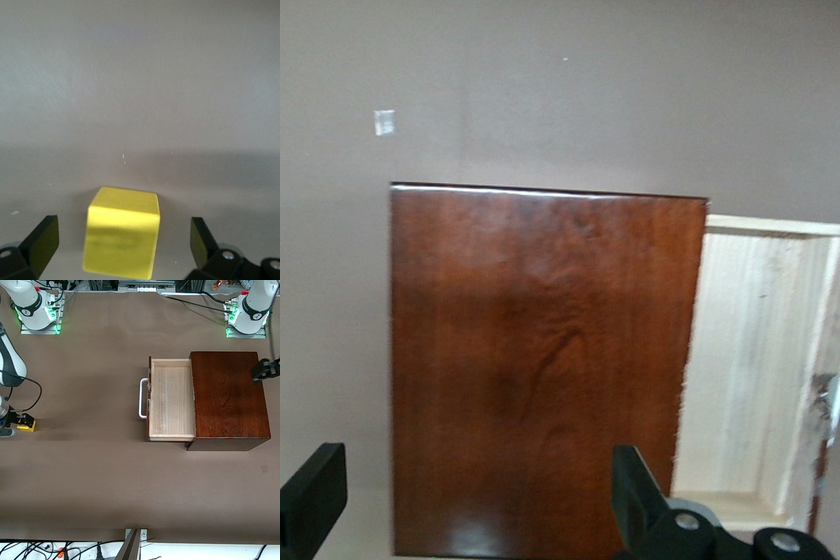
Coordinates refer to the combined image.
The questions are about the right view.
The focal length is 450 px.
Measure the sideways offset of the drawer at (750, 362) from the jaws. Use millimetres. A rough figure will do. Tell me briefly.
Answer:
Best guess: 272 mm to the right.
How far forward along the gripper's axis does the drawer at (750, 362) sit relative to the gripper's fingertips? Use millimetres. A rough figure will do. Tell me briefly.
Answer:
321 mm in the pointing direction.
